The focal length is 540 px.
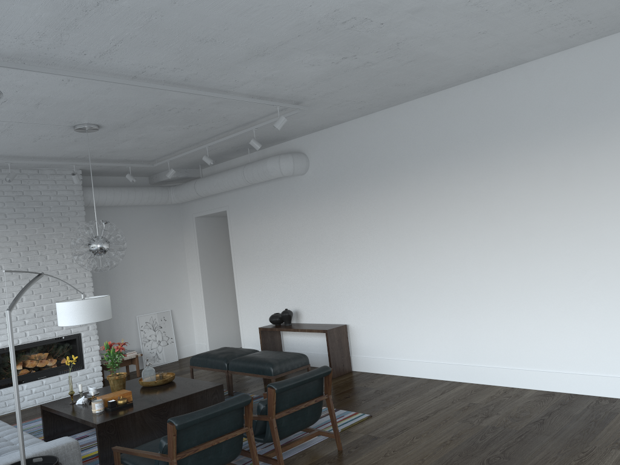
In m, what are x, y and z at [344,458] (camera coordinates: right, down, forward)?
(0.27, 1.77, 4.22)

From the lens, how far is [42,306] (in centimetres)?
736

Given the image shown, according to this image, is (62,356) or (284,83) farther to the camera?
(62,356)

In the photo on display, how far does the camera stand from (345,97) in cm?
575

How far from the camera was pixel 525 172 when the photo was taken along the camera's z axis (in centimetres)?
532

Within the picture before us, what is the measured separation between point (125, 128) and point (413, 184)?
3.32 metres

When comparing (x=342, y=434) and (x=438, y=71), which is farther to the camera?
(x=438, y=71)

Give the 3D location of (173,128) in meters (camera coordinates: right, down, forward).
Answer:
(-1.58, -1.20, 6.21)

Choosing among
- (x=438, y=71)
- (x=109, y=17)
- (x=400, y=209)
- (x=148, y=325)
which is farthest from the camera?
(x=148, y=325)

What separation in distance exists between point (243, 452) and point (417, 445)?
139cm

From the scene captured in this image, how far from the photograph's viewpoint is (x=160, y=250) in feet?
30.7

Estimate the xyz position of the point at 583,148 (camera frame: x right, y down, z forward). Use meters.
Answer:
(2.52, -0.78, 4.93)

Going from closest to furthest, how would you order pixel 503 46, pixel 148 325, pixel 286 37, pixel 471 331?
pixel 286 37
pixel 503 46
pixel 471 331
pixel 148 325

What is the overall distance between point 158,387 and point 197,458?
7.33 ft

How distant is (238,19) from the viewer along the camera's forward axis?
354cm

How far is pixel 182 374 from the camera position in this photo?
810cm

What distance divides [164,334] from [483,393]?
18.6ft

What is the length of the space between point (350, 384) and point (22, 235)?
4.80m

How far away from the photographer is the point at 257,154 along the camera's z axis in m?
8.16

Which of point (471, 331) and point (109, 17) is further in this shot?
point (471, 331)

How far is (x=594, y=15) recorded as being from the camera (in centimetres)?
421

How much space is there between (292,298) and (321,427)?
299cm

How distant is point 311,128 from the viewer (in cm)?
705
